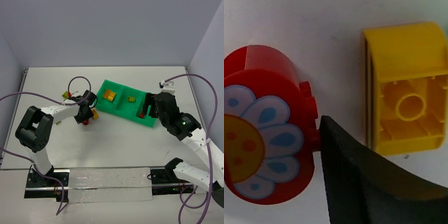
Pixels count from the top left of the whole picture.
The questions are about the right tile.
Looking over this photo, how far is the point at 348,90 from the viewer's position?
15.8 cm

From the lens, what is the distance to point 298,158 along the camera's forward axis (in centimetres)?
13.1

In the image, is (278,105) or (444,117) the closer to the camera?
(278,105)

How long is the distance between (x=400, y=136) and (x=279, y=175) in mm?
55

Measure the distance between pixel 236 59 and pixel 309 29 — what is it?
0.034 meters

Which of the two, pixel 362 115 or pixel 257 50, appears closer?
pixel 257 50

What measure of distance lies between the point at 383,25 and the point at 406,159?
0.075 meters

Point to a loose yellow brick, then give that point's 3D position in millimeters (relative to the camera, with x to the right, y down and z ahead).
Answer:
(406,88), at (28, -10, 141)

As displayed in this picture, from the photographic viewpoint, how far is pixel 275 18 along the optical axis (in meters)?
0.135

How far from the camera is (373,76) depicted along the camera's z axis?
0.455 ft

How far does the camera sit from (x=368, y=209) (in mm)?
74

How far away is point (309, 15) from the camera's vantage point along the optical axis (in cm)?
13.7

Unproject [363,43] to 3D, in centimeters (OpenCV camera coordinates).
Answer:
(1.2, -3.0, 14.5)

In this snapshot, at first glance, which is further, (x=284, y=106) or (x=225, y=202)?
(x=225, y=202)

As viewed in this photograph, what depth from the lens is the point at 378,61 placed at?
0.437 ft

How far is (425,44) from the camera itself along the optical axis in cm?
13.6

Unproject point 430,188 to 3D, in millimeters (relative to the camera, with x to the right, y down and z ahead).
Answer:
(20, 16, 77)
